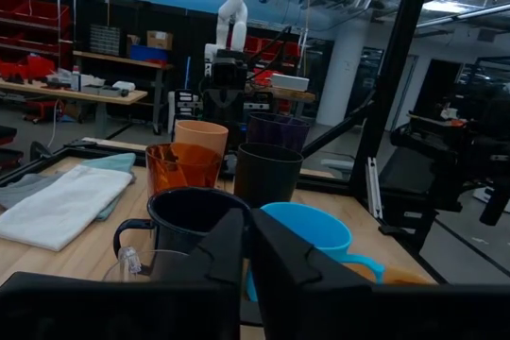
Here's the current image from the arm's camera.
Query: Within 28 millimetres, is the end effector aimed at the black cup at (268, 168)?
Result: No.
Query: left or right of the gripper, the bright blue mug at (314, 225)?
Result: right
Query: Along the gripper's axis, how far is the bright blue mug at (314, 225) ahead of the jaws in millimetres? Number only.
Result: 166
